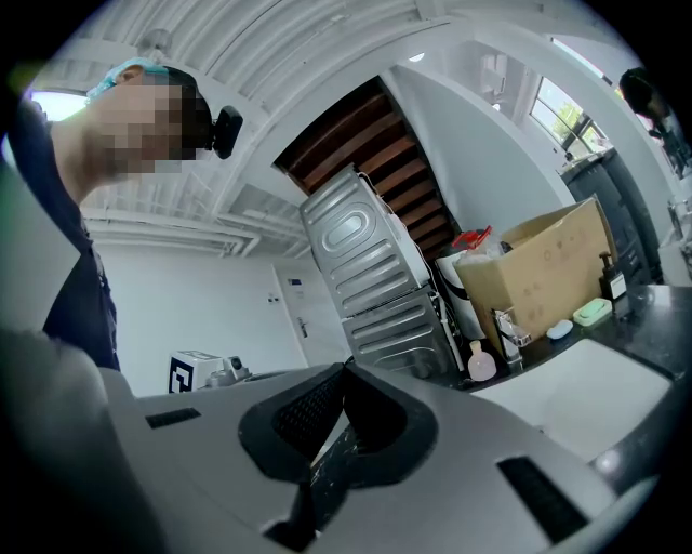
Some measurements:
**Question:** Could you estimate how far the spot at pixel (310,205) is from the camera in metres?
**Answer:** I'd estimate 1.00 m.

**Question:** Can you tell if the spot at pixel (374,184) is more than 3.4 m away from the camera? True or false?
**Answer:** False.

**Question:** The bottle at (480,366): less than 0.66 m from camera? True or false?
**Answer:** True.

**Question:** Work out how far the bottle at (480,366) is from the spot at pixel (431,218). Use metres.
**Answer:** I get 2.05 m.

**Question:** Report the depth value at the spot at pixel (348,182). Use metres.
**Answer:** It's roughly 0.87 m from the lens.

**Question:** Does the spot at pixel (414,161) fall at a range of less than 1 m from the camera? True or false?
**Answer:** False.

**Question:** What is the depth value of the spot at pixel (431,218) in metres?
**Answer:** Its depth is about 1.94 m.

